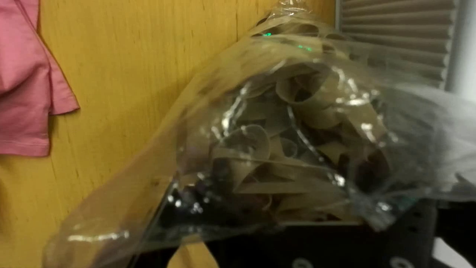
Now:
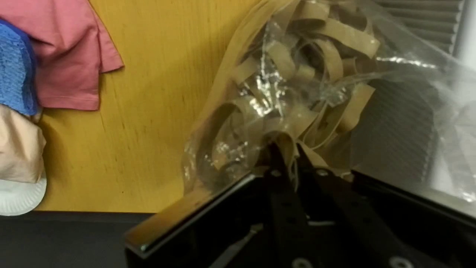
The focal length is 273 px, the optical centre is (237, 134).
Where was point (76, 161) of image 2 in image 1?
[21, 212]
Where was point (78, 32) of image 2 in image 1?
[24, 70]
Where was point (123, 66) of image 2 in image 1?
[78, 108]
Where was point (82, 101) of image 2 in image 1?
[28, 146]
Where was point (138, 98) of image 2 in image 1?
[94, 143]
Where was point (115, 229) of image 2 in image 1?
out of view
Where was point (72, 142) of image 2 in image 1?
[17, 190]
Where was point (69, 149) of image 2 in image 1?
[13, 199]
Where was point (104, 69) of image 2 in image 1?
[55, 111]
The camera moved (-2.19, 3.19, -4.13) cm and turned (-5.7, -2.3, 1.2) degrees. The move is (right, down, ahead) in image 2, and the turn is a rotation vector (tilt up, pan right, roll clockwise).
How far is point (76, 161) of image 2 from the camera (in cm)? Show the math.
In image 1: (21, 212)
Lens distortion: small
Without the rotation = (21, 212) rotated by (5.7, 2.3, -1.2) degrees = (44, 186)
Disparity in x = 44 - 76 = -32 px
Pixels from centre = 44 - 237 = -193 px
Depth = (focal length * move right - pixels from centre * move ahead) / disparity = (273 * (-2.19) - (-193) * (-4.13)) / (-32) = (-597.87 - 797.09) / (-32) = -1394.96 / (-32) = 43.6 cm
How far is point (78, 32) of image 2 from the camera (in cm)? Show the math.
In image 1: (24, 70)
Lens distortion: small
Without the rotation = (24, 70) rotated by (5.7, 2.3, -1.2) degrees = (34, 47)
Disparity in x = 34 - 78 = -44 px
Pixels from centre = 34 - 237 = -203 px
Depth = (focal length * move right - pixels from centre * move ahead) / disparity = (273 * (-2.19) - (-203) * (-4.13)) / (-44) = (-597.87 - 838.39) / (-44) = -1436.26 / (-44) = 32.6 cm
